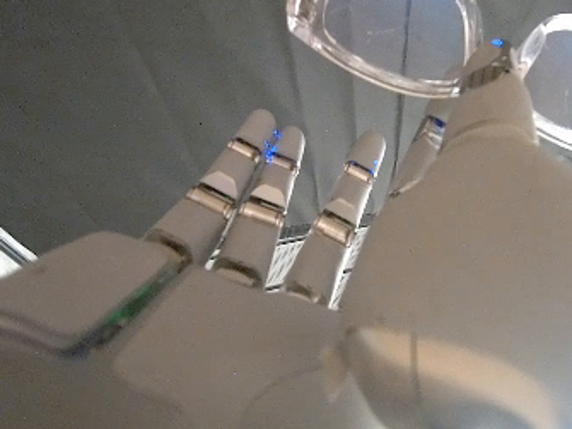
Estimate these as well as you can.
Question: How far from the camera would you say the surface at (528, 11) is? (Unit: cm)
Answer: 52.3 centimetres

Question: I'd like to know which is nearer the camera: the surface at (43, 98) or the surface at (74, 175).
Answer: the surface at (43, 98)

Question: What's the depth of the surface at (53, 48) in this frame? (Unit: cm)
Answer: 51.8 centimetres

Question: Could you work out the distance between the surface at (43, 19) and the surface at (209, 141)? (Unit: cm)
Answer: 25.1 centimetres

